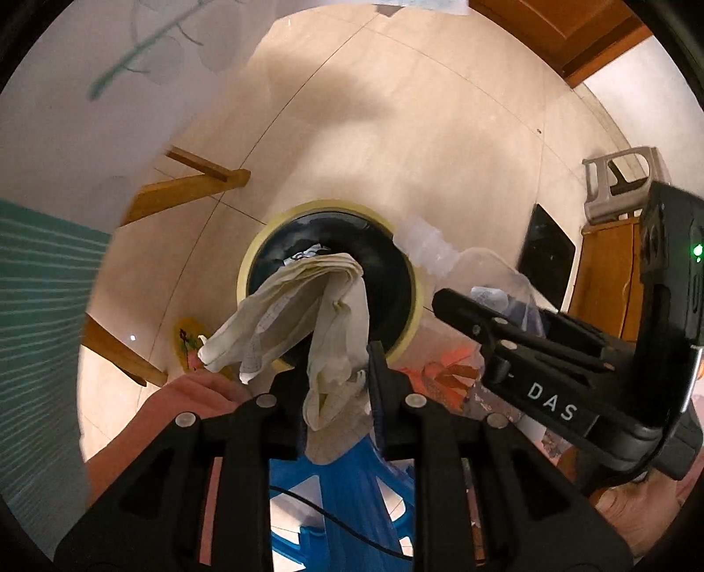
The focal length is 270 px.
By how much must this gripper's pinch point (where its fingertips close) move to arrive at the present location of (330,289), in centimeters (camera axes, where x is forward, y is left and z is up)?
(0.1, 0.7, 2.9)

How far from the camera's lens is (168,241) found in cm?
68.2

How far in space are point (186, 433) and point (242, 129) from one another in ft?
2.875

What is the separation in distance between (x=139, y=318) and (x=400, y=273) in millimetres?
776

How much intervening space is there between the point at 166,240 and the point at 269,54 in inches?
30.28

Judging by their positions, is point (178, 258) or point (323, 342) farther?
point (178, 258)

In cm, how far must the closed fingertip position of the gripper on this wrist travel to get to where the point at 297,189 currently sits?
68.7

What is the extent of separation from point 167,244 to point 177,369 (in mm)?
377

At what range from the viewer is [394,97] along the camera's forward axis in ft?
2.597

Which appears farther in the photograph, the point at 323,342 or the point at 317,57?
the point at 317,57

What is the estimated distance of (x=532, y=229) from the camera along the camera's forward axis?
0.834 meters

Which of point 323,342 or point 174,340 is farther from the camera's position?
point 174,340

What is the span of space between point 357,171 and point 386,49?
62.1cm

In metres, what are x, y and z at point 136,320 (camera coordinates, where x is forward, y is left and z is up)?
(0.655, 0.649, -0.134)

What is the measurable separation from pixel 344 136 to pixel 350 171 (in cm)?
12.4

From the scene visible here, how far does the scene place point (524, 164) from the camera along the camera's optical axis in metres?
0.856

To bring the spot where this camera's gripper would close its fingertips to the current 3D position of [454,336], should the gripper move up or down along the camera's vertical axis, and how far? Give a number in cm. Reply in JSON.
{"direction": "down", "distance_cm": 15.0}

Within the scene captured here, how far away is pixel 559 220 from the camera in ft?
2.864

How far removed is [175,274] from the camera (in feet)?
2.245

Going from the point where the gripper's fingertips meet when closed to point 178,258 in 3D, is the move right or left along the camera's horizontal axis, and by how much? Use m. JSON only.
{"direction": "left", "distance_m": 0.487}

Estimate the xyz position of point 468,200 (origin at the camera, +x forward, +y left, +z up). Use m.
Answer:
(0.811, -0.408, 0.255)

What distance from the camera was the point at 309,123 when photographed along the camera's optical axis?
74.7 cm

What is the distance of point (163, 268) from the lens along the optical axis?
2.225 feet

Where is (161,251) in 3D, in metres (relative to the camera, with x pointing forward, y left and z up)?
(0.678, 0.549, 0.079)

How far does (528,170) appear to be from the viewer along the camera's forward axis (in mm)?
858
